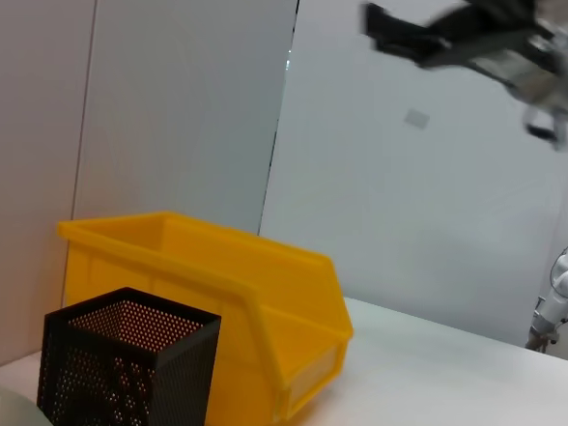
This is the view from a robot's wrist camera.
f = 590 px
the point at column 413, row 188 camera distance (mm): 805
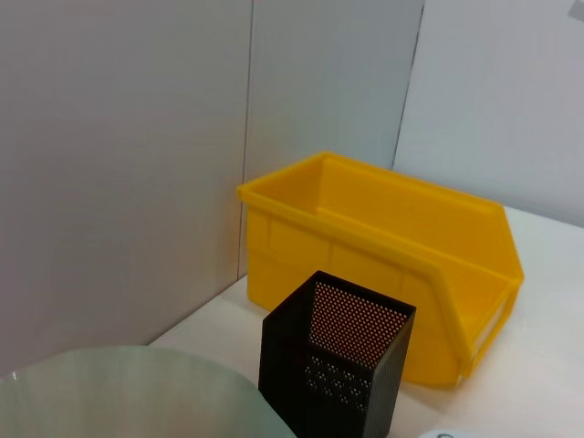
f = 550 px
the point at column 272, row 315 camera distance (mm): 330
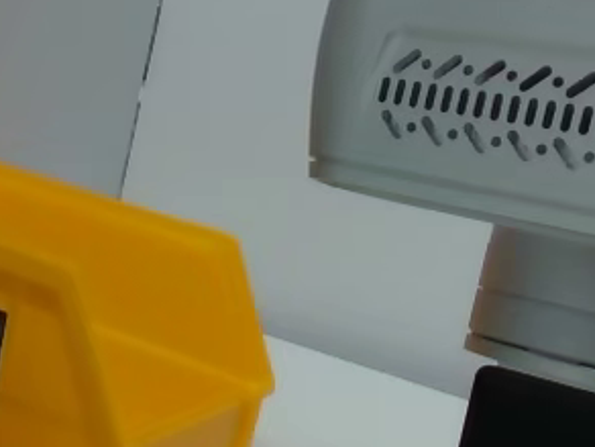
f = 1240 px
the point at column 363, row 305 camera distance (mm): 887
